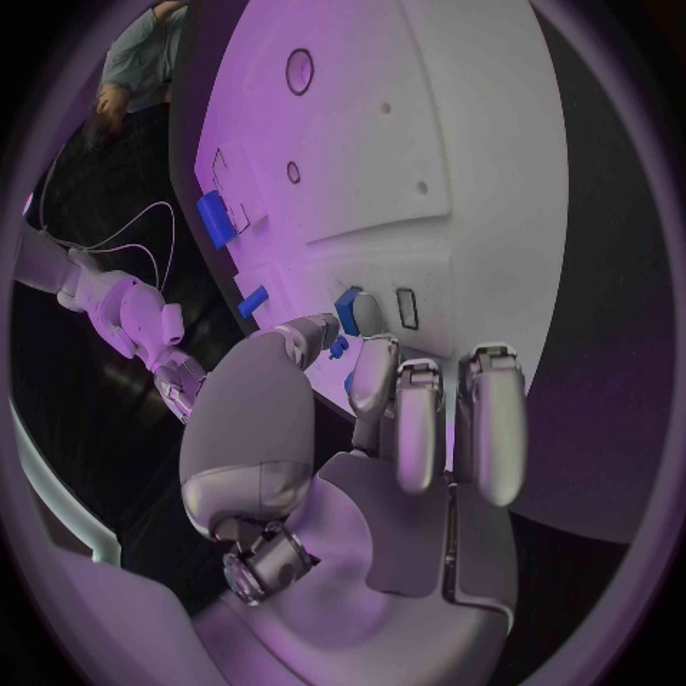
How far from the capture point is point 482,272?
0.08 meters

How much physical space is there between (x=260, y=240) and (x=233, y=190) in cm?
5.8

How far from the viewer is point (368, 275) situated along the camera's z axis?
0.385 feet

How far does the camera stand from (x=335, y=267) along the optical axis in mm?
135

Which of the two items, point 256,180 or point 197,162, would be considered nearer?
point 256,180

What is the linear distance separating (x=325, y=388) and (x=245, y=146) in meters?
0.29

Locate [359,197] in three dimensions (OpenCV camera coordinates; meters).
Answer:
(0.007, -0.061, 0.091)

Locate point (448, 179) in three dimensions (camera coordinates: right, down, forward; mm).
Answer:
(43, -55, 64)

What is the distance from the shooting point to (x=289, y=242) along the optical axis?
162mm

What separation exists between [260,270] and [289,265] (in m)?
0.06

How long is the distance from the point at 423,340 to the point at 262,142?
16.5 centimetres

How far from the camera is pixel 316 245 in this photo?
14.2 cm

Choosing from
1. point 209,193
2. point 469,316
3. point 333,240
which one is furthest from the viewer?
point 209,193

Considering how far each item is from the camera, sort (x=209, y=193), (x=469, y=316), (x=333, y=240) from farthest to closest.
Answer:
(x=209, y=193), (x=333, y=240), (x=469, y=316)

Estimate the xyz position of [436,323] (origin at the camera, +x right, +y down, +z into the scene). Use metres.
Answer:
(0.052, -0.009, 0.104)

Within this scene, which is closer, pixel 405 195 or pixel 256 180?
pixel 405 195

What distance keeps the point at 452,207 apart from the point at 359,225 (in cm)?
5.0

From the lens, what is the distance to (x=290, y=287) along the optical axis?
0.664ft

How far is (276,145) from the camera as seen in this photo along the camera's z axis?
0.10 metres

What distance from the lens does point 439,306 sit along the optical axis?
0.318 feet

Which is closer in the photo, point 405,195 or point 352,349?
point 405,195

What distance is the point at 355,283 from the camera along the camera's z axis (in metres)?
0.13

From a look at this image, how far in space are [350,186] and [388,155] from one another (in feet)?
0.09
